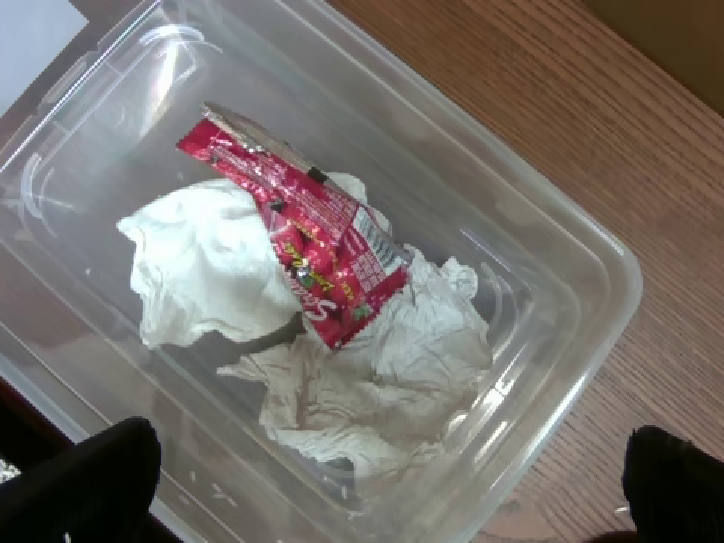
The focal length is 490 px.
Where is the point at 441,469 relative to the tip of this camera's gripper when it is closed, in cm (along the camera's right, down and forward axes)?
(3.9, 7.7, 17.6)

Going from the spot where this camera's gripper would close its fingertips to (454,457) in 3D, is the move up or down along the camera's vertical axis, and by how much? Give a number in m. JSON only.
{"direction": "down", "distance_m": 0.071}

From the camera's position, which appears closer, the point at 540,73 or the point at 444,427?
the point at 444,427

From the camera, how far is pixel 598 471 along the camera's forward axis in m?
0.268

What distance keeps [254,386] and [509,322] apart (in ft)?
0.493

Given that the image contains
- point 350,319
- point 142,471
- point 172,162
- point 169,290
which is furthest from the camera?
point 172,162

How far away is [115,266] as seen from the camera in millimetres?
297

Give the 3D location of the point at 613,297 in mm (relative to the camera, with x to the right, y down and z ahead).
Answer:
(96, 10, 182)

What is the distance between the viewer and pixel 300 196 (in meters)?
0.251

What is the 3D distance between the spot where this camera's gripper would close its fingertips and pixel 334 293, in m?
0.157

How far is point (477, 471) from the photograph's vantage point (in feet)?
0.886

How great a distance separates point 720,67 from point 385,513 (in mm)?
317

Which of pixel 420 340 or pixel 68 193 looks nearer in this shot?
pixel 420 340

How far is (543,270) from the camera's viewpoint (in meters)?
0.274

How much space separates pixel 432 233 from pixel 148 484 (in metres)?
0.218

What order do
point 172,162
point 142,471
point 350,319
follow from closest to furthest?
point 142,471 < point 350,319 < point 172,162

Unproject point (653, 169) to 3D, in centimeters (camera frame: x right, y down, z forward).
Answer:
(17.6, -6.1, 28.3)

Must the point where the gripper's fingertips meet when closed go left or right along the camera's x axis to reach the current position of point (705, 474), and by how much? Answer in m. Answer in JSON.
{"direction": "right", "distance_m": 0.046}

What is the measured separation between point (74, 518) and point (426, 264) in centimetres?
21.2

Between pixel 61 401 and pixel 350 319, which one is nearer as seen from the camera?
pixel 350 319

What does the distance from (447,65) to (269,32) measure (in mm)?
110

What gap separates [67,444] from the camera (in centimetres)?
28.3

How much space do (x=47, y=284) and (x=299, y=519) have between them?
20.0 cm

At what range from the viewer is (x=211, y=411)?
0.286 meters

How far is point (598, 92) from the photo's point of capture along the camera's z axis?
29.1 centimetres

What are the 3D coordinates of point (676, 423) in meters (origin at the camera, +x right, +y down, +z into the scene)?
(0.180, 0.087, 0.268)

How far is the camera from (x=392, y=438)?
0.836 feet
